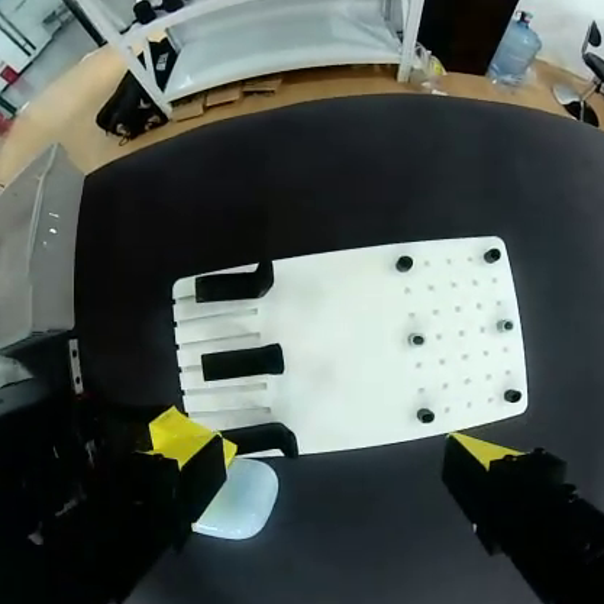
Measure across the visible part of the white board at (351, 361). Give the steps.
Real size ≈ 15.7 cm
Edge pixels: (338, 252), (362, 446)
Size in the image = √((362 − 338)² + (446 − 252)²) = 195 px
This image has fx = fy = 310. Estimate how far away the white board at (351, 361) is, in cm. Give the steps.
Depth = focal length × real size ÷ size in the image = 310 × 15.7 ÷ 195 = 25.0 cm
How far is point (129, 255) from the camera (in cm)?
24.8
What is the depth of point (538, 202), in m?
0.251
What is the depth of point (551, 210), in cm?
25.0
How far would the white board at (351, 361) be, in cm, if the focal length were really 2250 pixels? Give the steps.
Depth = focal length × real size ÷ size in the image = 2250 × 15.7 ÷ 195 = 181.2 cm
